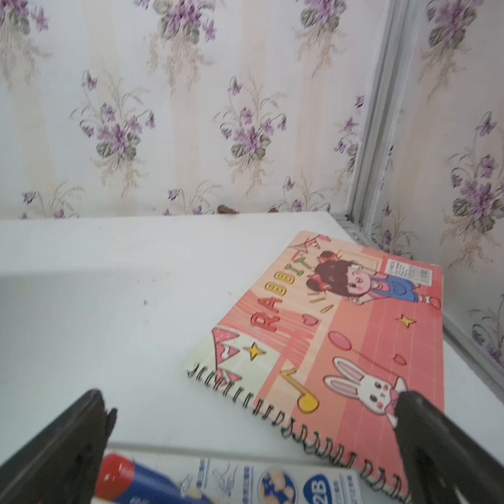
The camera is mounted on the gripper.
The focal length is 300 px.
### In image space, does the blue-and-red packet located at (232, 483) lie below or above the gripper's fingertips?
Below

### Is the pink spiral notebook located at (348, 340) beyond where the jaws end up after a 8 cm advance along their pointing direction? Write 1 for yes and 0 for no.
1

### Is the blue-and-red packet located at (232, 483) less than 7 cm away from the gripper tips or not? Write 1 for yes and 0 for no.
0

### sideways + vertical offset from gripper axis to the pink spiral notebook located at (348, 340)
Right: 9.3 cm, then down: 11.7 cm

